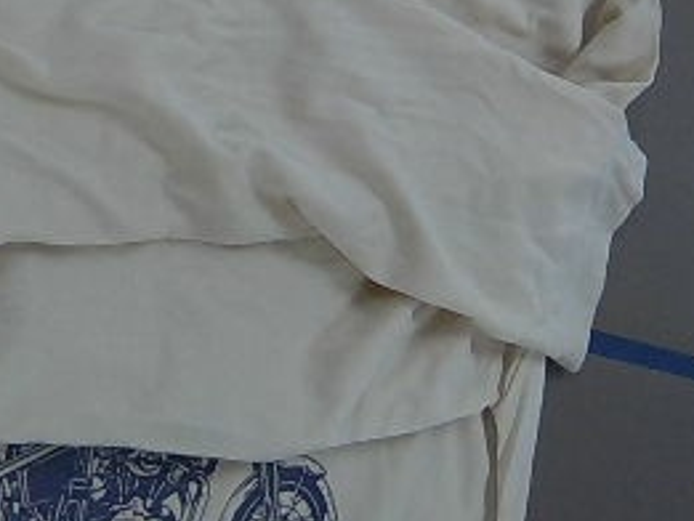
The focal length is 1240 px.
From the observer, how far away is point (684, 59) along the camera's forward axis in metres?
0.549

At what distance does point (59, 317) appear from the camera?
35.8cm

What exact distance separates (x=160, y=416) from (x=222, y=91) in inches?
4.01

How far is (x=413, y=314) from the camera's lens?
17.44 inches

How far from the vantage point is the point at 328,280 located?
1.397 feet

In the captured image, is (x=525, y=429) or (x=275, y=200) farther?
(x=525, y=429)

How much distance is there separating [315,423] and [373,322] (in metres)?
0.041

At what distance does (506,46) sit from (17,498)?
0.245 metres

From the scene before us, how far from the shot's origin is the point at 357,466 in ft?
1.457

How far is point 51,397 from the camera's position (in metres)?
0.355

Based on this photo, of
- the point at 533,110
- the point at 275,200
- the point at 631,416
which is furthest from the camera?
the point at 631,416

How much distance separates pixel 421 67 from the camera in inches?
17.35

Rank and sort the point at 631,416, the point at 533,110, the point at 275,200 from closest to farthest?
the point at 275,200, the point at 533,110, the point at 631,416

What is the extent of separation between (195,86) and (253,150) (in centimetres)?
3.0

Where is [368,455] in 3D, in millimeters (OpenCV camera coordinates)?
(8, 69, 447)

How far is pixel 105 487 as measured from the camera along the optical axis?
14.96 inches

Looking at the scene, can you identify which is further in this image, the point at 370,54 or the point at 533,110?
the point at 533,110

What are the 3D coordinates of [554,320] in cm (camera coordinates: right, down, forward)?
(8.1, 2.3, 48.8)

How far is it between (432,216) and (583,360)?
112mm

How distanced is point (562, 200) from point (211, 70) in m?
0.160

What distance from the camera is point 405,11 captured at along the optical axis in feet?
1.424

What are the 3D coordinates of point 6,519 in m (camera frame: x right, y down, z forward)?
(-0.096, 0.073, 0.360)

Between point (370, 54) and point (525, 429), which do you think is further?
point (525, 429)
